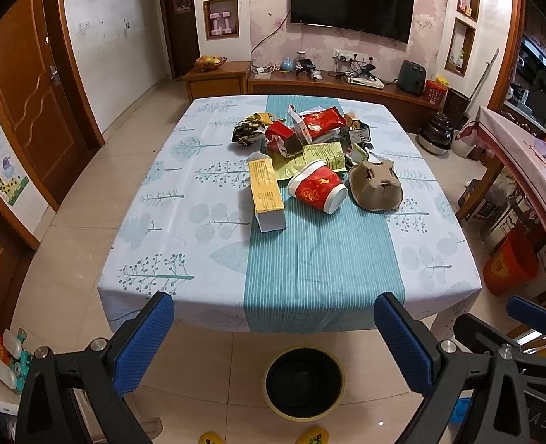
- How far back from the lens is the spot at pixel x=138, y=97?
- Roughly 91.2 inches.
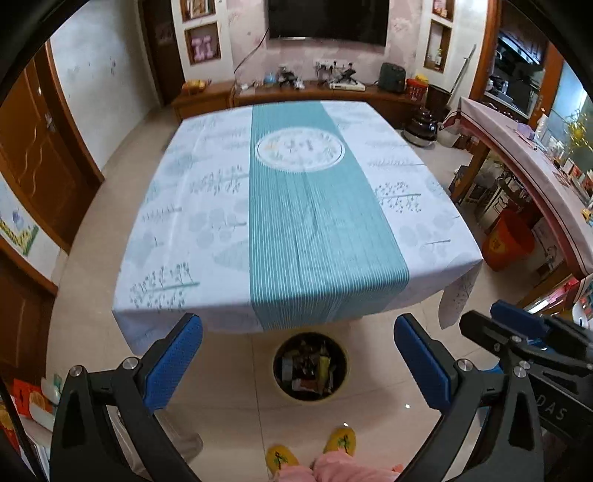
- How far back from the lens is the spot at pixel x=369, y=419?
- Roughly 26.3 inches.
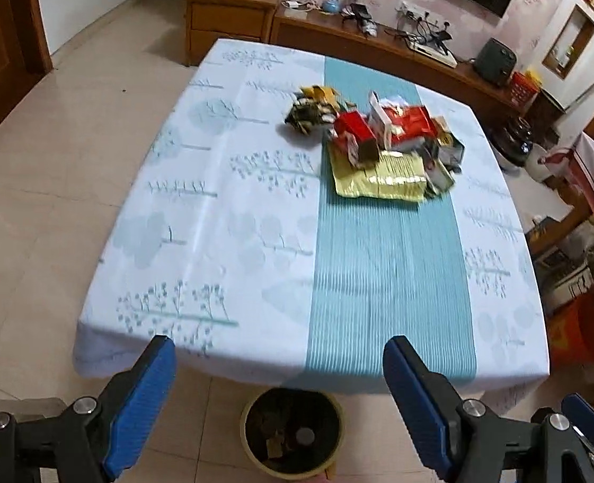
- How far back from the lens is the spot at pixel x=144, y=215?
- Roughly 14.2 inches.
